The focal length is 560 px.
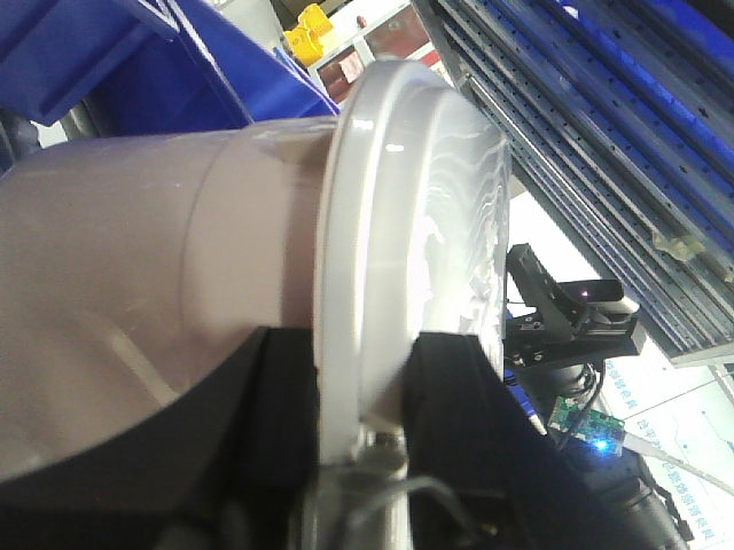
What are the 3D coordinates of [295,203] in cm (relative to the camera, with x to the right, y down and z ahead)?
(-1.4, -1.1, 13.5)

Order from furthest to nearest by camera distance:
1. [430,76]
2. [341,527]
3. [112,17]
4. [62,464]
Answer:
[112,17], [430,76], [341,527], [62,464]

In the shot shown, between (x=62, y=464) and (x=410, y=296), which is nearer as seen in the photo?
(x=62, y=464)

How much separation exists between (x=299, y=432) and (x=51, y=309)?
3.60 inches

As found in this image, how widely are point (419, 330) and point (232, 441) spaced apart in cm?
4.3

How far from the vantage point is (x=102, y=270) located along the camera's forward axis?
0.467ft

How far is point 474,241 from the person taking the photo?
0.168 metres

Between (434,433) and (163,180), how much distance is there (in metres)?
0.102

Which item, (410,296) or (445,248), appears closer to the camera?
(410,296)

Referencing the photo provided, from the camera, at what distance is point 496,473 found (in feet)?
0.239

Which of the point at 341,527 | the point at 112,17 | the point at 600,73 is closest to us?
the point at 341,527

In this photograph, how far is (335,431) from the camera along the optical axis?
0.328 feet

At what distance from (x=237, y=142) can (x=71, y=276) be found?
55 millimetres

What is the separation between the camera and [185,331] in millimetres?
135

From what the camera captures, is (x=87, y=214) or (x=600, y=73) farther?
(x=600, y=73)

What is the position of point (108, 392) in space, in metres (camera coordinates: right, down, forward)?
(-0.060, 0.035, 0.139)

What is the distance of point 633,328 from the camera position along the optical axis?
40.9 centimetres

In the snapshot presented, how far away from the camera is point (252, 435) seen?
0.276 ft

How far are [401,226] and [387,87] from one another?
0.113 feet

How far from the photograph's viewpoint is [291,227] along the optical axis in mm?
133

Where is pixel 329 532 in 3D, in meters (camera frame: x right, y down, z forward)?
(-0.004, 0.049, 0.098)

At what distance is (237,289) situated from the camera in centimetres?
13.0

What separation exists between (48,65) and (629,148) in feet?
2.287
